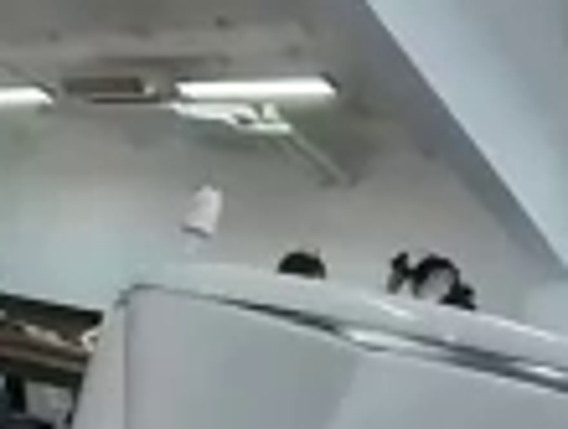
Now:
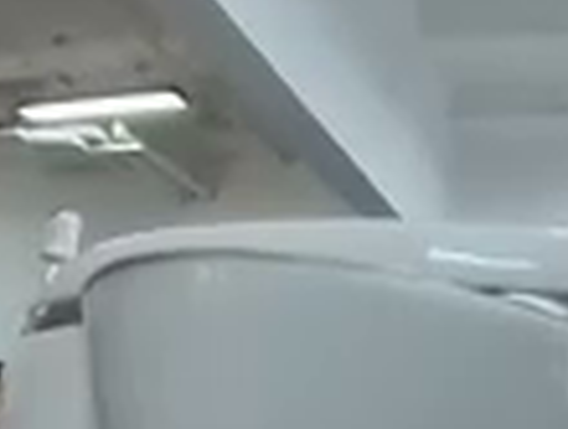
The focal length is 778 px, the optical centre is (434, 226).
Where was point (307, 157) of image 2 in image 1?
[447, 156]
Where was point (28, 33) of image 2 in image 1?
[191, 14]
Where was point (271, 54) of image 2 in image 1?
[415, 53]
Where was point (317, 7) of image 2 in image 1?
[464, 10]
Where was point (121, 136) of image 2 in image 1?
[271, 118]
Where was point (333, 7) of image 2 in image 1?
[480, 11]
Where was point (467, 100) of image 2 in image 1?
out of view
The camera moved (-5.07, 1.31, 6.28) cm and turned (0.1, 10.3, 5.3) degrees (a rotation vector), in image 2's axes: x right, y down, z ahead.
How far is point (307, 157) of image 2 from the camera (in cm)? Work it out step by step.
Same point in image 1: (447, 156)
Lens distortion: small
Without the rotation = (447, 156) rotated by (-0.1, -10.3, -5.3) degrees = (300, 162)
Shift in x = 300 - 307 = -7 px, too small to triangulate
Depth by eye ≈ 324.0 cm
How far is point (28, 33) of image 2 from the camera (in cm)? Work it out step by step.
Same point in image 1: (191, 14)
Lens distortion: too large to triangulate
Depth by eye ≈ 473.8 cm
